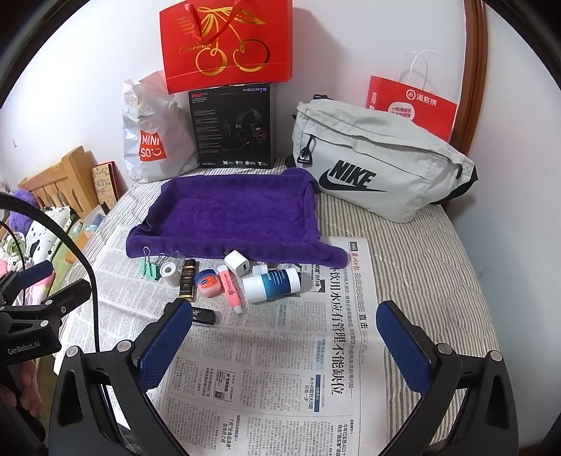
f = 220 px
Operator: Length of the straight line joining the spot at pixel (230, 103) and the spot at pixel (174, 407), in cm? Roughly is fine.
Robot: 58 cm
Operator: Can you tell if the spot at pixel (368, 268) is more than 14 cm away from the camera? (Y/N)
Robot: Y
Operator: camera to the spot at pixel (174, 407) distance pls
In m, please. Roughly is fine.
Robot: 0.18 m
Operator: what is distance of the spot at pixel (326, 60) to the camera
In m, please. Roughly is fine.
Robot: 0.41 m
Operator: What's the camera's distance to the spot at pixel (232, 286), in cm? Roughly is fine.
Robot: 30 cm
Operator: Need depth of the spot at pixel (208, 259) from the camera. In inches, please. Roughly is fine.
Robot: 14 in
